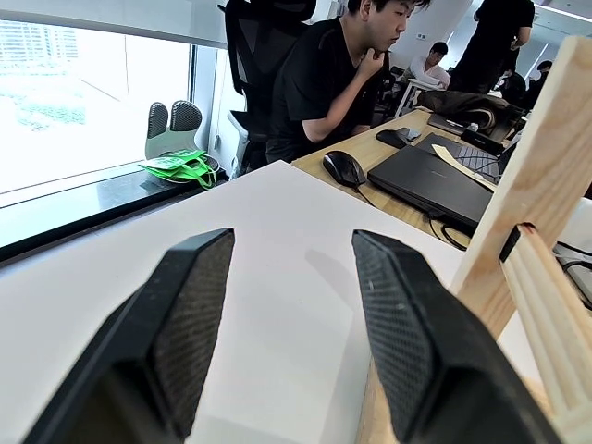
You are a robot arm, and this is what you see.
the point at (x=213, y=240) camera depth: 84 millimeters.
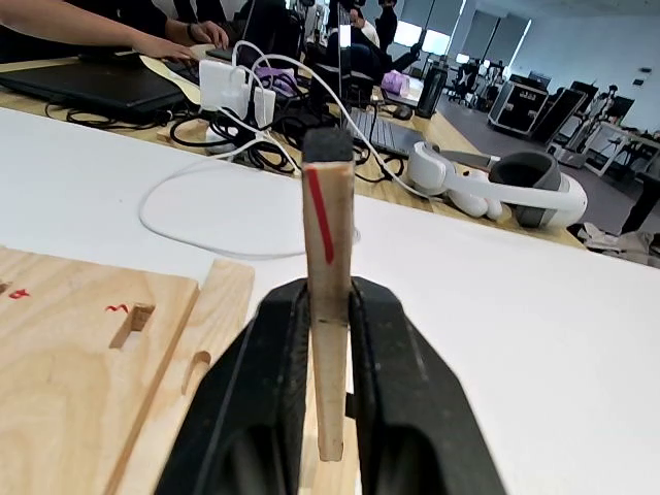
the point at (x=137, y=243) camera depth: 296 millimeters.
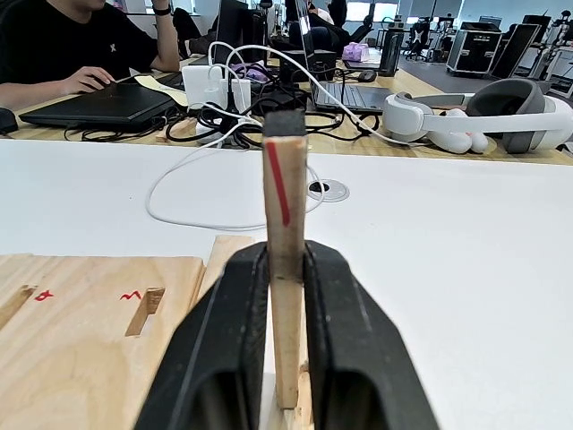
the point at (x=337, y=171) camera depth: 405 millimeters.
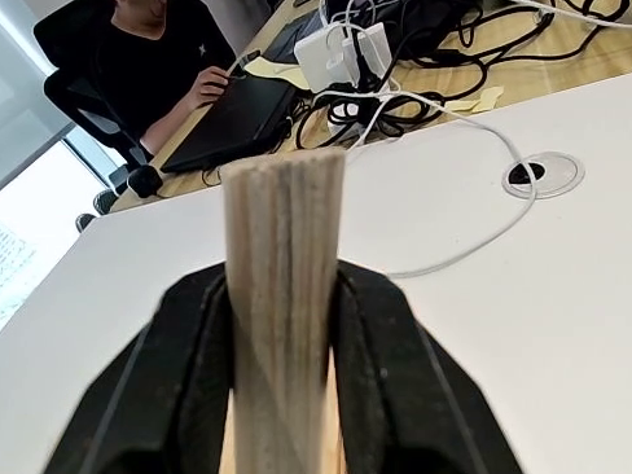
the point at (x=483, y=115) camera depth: 449 millimeters.
